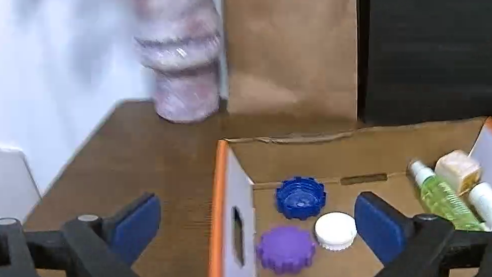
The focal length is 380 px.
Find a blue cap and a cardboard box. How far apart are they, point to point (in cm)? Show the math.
Blue cap: at (300, 198), depth: about 38.5 cm
Cardboard box: at (361, 134), depth: about 41.2 cm
Gap in the image plane: about 9.7 cm
Depth gap = 41.2 - 38.5 = 2.7 cm
Straight-line distance = sqrt(gap in the image plane^2 + depth gap^2) = sqrt(9.7^2 + 2.7^2) = 10.1 cm
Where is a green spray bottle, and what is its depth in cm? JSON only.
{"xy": [444, 198], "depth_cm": 35.0}
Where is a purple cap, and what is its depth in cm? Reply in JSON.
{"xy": [286, 247], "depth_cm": 32.7}
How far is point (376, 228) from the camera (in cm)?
12.1
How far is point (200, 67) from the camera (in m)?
0.567
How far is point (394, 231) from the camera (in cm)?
10.7
